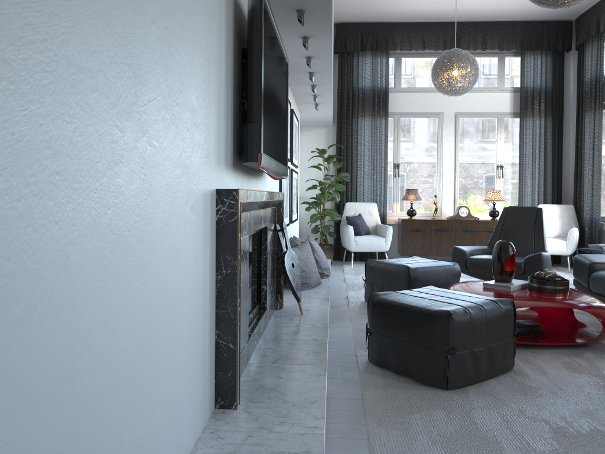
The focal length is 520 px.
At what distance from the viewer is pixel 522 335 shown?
337 centimetres

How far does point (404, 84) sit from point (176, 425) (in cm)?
662

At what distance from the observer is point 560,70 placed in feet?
23.3

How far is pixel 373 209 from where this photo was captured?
7.10 metres

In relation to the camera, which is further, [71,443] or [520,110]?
[520,110]

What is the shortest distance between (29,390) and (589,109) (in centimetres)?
720

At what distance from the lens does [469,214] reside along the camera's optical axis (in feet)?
22.6

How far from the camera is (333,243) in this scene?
741cm

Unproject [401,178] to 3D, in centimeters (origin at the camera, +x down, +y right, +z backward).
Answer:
(-38, 139, -736)

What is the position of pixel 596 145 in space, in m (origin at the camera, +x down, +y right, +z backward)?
(-0.74, 3.60, -6.41)

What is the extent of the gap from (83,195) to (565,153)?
7.53 metres

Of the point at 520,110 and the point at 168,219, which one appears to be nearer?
the point at 168,219

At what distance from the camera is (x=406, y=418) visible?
2.11 m

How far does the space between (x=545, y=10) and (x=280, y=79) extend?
5.41m

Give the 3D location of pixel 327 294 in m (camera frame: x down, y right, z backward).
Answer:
(0.67, 0.19, -3.97)

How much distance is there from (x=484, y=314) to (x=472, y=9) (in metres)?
5.32

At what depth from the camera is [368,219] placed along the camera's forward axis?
7.09 meters

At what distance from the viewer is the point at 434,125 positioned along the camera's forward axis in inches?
288

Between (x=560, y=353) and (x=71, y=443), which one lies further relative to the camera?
(x=560, y=353)

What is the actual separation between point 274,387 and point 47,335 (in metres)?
1.41

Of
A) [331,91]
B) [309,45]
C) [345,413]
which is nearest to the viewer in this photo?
[345,413]

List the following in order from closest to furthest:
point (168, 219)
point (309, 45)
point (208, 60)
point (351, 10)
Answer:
1. point (168, 219)
2. point (208, 60)
3. point (309, 45)
4. point (351, 10)

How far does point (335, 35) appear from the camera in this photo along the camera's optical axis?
736 centimetres
